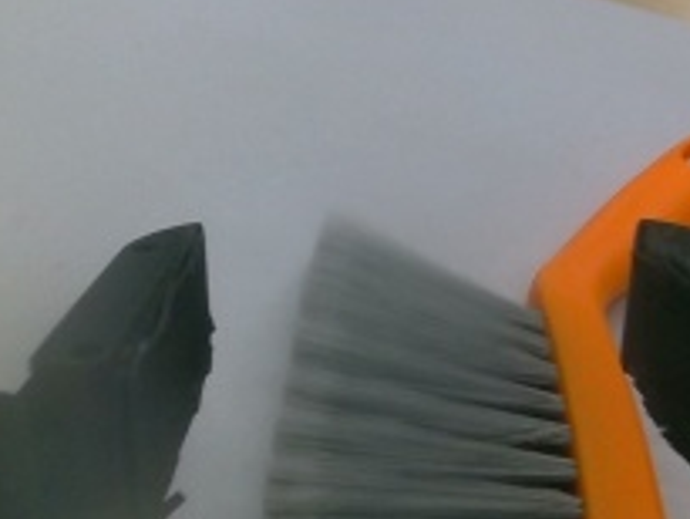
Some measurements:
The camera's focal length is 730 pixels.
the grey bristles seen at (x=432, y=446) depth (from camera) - 166 mm.
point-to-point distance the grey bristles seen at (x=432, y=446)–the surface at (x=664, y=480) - 53 mm.
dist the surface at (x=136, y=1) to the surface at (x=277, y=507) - 229 mm.
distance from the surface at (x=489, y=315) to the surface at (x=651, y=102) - 135 mm.
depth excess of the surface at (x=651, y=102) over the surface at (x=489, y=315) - 81 mm.
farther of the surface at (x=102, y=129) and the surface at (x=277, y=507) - The surface at (x=102, y=129).
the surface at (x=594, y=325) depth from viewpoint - 180 mm.
